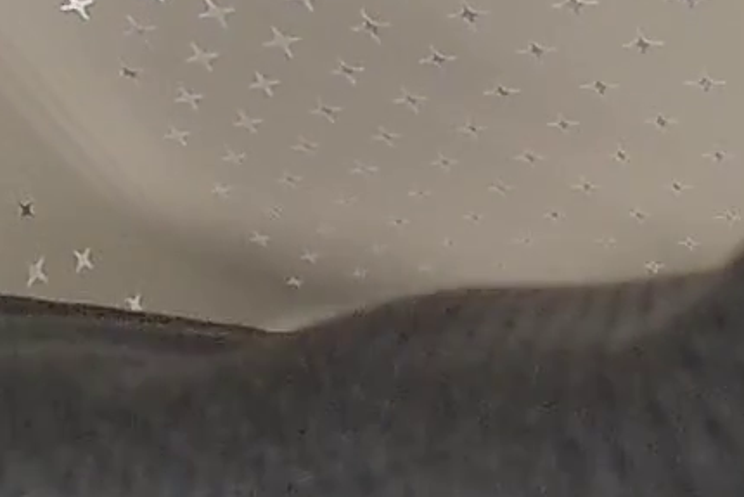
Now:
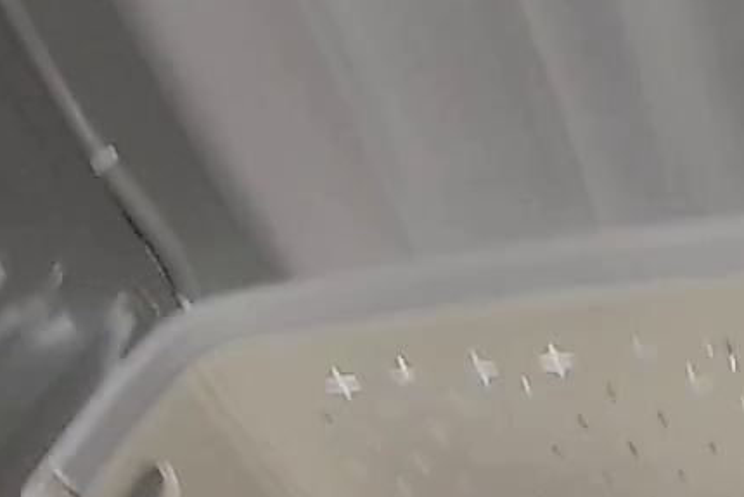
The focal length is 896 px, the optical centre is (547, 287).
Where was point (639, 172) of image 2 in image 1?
out of view
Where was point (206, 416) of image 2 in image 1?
out of view
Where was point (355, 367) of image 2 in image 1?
out of view
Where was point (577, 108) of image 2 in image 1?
out of view
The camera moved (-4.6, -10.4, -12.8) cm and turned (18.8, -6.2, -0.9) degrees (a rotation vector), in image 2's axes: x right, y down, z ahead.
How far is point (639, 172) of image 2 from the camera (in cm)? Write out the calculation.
Same point in image 1: out of view, so can't triangulate
Depth by eye ≈ 77.5 cm
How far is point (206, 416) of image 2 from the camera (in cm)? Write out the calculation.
Same point in image 1: out of view, so can't triangulate
Depth by eye ≈ 46.1 cm
